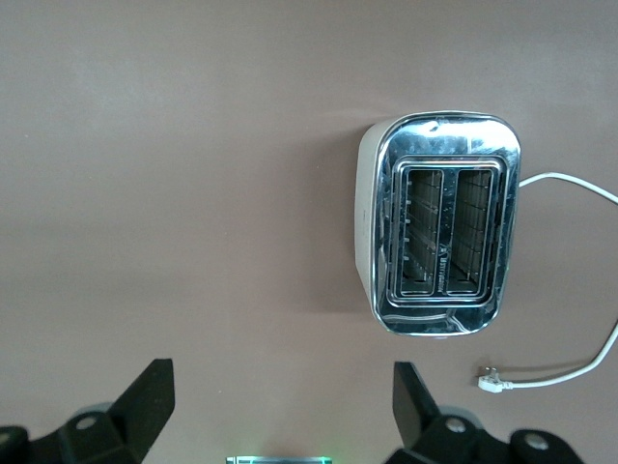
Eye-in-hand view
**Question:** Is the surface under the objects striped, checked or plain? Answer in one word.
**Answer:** Plain

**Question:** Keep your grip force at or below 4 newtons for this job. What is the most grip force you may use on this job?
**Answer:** You may use at most 4 newtons.

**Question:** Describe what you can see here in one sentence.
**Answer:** A white toaster with a shiny metal top and two empty slots sits on a plain surface, with its white cord and plug lying to the right and two black gripper fingers at the bottom.

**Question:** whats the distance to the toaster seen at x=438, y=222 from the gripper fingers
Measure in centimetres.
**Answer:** I'd put it at 28.9 centimeters.

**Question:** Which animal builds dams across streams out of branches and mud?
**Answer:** The beaver

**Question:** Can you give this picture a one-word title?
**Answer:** Toaster

